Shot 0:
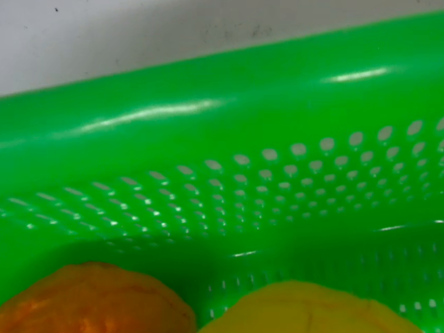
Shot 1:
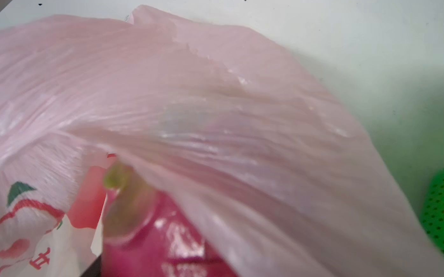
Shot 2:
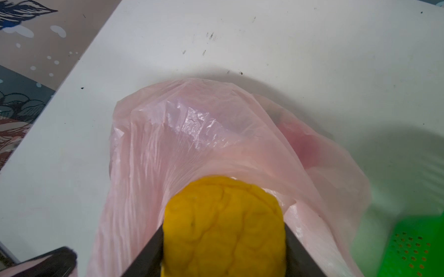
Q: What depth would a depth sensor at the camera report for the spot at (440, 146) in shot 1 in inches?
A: 9.9 inches
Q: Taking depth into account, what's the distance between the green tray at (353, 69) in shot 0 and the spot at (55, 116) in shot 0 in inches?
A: 2.5 inches
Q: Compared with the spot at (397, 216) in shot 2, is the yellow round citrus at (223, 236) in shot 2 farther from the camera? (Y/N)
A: N
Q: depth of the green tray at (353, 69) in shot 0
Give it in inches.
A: 2.7 inches
